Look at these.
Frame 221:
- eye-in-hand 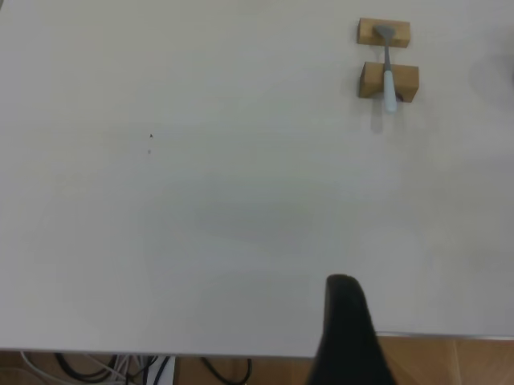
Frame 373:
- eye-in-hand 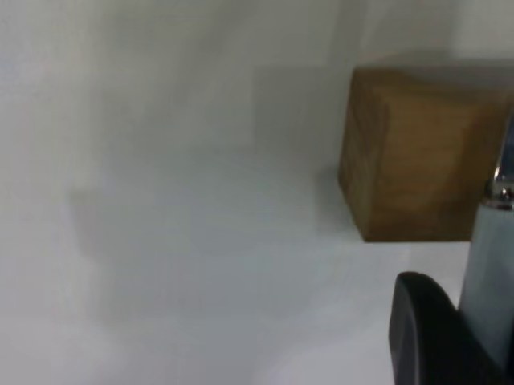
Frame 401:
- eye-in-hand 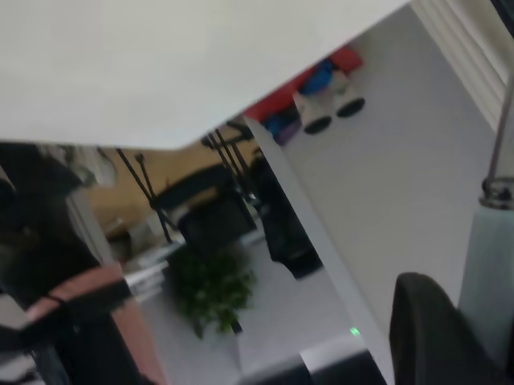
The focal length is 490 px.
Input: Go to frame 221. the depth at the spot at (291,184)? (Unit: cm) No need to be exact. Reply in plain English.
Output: About 53cm from the camera.
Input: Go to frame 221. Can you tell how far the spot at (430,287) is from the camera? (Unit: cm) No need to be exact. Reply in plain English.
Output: The depth is 49cm.
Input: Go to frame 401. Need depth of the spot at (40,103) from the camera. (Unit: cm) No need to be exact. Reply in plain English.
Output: The spot at (40,103) sits about 43cm away.
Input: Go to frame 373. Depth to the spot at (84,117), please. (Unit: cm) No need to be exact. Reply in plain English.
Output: I'd estimate 12cm.
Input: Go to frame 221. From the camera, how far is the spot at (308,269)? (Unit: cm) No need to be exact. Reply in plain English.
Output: The camera is 49cm from the spot at (308,269).
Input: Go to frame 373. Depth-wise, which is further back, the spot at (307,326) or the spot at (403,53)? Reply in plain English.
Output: That's the spot at (307,326).
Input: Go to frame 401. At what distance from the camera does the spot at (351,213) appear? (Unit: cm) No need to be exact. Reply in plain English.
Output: Roughly 170cm.
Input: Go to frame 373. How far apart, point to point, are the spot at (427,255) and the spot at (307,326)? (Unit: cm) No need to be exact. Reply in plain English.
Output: 4cm
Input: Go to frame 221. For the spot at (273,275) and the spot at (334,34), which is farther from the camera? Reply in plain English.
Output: The spot at (334,34) is deeper.
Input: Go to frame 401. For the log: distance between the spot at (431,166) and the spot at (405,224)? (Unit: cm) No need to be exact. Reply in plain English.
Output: It comes to 21cm.
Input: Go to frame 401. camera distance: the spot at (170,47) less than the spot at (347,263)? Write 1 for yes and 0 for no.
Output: 1
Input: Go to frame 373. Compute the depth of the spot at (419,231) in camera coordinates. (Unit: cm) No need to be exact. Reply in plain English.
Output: That's 10cm.
